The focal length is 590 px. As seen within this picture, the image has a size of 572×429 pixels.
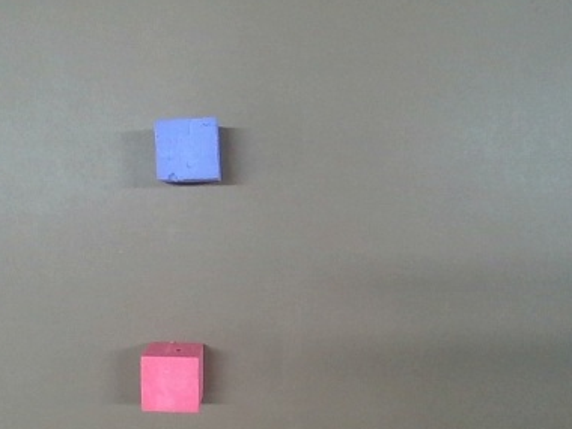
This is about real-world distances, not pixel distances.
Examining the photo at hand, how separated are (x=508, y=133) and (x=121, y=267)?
441mm

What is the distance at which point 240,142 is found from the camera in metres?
0.637

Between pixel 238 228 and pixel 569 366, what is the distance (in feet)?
1.310

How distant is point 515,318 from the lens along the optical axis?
0.660m

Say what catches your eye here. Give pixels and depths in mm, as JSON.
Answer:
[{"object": "red-pink cube", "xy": [172, 377], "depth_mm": 575}, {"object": "purple cube", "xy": [188, 152], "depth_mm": 579}]

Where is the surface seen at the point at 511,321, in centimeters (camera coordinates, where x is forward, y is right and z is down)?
(66.0, 24.7, 11.9)

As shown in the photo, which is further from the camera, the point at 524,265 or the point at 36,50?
the point at 524,265

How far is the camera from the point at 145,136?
24.80 inches

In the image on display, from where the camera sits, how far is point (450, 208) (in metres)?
0.654

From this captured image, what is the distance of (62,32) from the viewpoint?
0.623 meters

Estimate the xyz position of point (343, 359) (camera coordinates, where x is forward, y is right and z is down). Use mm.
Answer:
(647, 64, 162)

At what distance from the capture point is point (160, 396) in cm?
57.4

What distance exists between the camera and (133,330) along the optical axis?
62.9 cm

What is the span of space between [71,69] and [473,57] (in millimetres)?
426

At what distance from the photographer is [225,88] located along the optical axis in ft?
2.086

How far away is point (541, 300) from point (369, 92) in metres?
0.295
